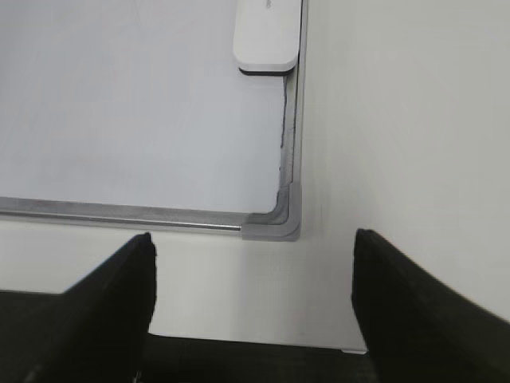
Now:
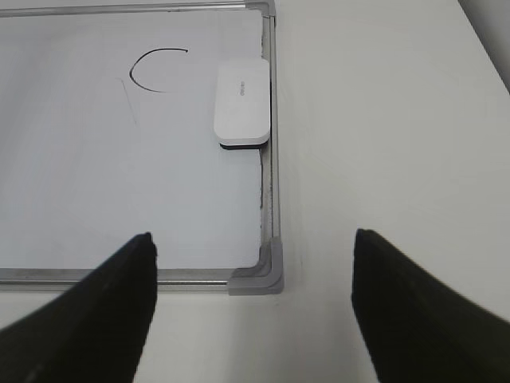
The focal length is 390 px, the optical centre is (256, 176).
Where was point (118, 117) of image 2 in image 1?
[124, 28]
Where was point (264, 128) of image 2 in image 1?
[290, 53]
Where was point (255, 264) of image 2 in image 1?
[271, 210]
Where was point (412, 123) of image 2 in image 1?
[465, 52]
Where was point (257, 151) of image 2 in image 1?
[281, 78]
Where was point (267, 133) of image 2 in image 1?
[294, 59]
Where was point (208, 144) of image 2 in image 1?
[226, 64]
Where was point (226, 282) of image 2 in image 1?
[240, 227]
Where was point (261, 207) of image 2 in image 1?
[282, 147]
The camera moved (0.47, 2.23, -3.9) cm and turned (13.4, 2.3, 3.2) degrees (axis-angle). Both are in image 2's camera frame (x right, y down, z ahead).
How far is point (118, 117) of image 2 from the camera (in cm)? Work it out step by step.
Same point in image 1: (124, 28)
Lens distortion: small
Without the rotation = (124, 28) rotated by (-13.4, -2.3, -3.2) degrees = (109, 132)
Disparity in y = 132 − 117 = 15 px
Pixels from centre = 132 − 176 = -44 px
Depth = (focal length × move down − pixels from centre × move ahead) ÷ disparity = (390 × 2.23 − (-44) × (-3.9)) ÷ 15 = (869.7 − 171.6) ÷ 15 = 698.1 ÷ 15 = 46.5 cm
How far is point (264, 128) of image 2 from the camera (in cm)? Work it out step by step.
Same point in image 1: (290, 53)
Lens distortion: small
Without the rotation = (290, 53) rotated by (-13.4, -2.3, -3.2) degrees = (269, 147)
Disparity in y = 147 − 128 = 19 px
Pixels from centre = 147 − 176 = -29 px
Depth = (focal length × move down − pixels from centre × move ahead) ÷ disparity = (390 × 2.23 − (-29) × (-3.9)) ÷ 19 = (869.7 − 113.1) ÷ 19 = 756.6 ÷ 19 = 39.8 cm
